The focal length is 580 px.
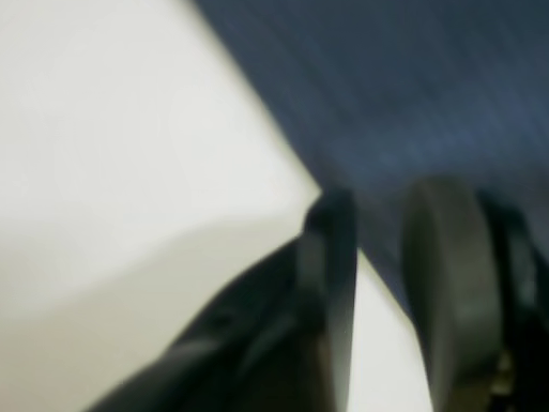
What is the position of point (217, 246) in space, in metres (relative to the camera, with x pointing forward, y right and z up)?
(0.191, -0.017, -0.013)

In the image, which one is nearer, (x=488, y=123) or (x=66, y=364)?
(x=488, y=123)

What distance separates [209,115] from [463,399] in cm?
11.5

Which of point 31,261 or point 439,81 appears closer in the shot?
point 439,81

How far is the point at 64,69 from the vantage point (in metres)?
0.190

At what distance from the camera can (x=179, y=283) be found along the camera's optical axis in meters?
0.206

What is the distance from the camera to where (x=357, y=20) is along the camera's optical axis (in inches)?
5.59

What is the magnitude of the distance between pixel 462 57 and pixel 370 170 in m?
0.039

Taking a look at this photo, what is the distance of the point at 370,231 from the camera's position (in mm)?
162

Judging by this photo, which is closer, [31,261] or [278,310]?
[278,310]

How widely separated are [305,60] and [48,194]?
0.356 feet

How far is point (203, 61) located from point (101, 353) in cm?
13.2

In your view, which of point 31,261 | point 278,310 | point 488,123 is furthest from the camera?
point 31,261

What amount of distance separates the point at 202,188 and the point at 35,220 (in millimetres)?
73

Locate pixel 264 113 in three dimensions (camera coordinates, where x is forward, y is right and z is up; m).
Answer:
(0.165, -0.002, 0.024)

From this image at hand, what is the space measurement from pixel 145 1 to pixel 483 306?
0.418 feet

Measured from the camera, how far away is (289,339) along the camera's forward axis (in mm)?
83

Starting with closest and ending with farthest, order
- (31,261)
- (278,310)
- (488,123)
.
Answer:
(278,310) → (488,123) → (31,261)

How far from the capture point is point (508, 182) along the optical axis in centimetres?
13.9

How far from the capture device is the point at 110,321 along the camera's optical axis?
232mm

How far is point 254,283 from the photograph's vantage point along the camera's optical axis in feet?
0.307

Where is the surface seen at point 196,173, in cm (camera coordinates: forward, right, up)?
(18.4, -2.2, 0.9)

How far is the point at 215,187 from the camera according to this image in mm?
183
